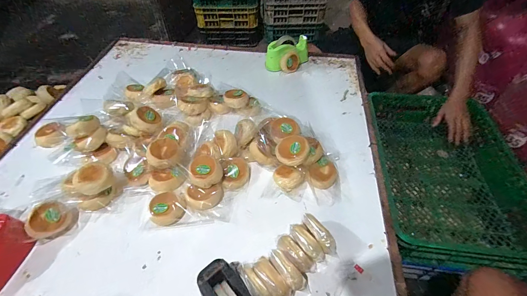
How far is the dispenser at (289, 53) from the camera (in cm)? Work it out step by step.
Opposite edges: (265, 55), (308, 55)
True size ≈ 19.6 cm
Apparent size = 308 − 265 = 43 px
Focal length ≈ 260 px
Distance from the camera = focal length × true size / apparent size = 260 × 19.6 / 43 = 118.5 cm
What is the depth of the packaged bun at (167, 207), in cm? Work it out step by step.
Opposite edges: (148, 207), (186, 207)
True size ≈ 10.1 cm
Apparent size = 186 − 148 = 38 px
Distance from the camera = focal length × true size / apparent size = 260 × 10.1 / 38 = 69.1 cm
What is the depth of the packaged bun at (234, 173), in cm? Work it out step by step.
Opposite edges: (235, 157), (235, 190)
True size ≈ 9.7 cm
Apparent size = 190 − 157 = 33 px
Distance from the camera = focal length × true size / apparent size = 260 × 9.7 / 33 = 76.4 cm
